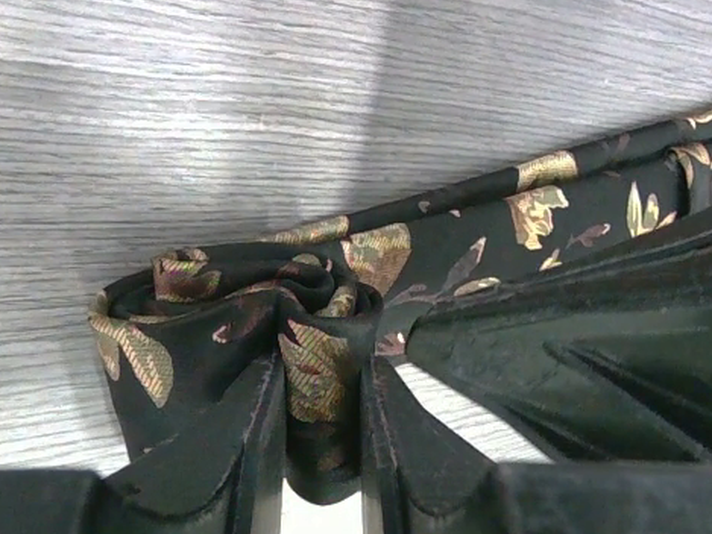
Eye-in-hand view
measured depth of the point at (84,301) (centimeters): 14.7
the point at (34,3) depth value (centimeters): 12.2
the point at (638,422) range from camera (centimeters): 13.9
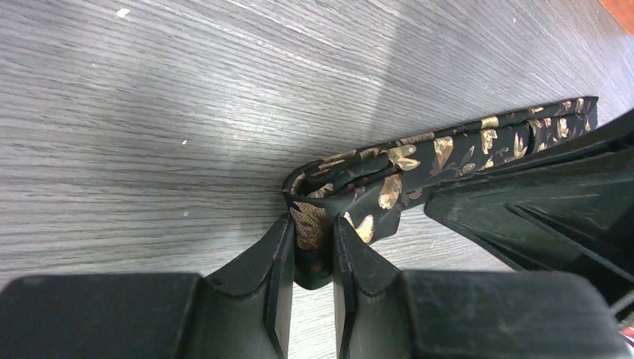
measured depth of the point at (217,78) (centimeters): 12.3
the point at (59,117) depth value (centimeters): 9.8
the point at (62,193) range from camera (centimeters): 10.5
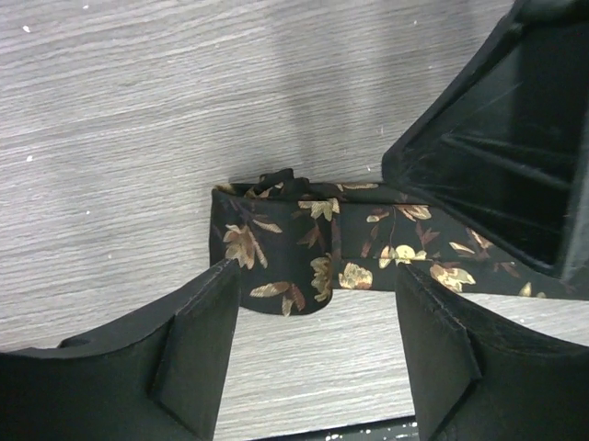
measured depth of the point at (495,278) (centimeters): 24.0
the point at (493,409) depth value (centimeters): 6.3
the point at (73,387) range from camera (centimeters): 5.3
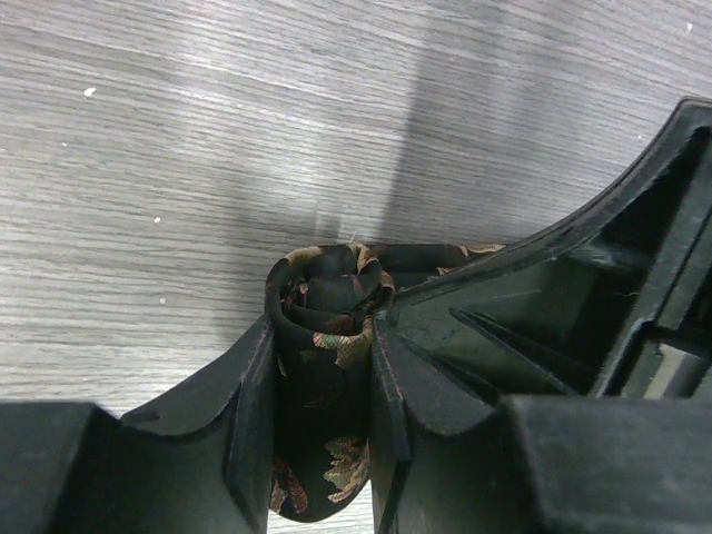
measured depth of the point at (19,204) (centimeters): 14.8
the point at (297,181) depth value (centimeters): 18.1
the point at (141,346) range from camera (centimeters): 17.5
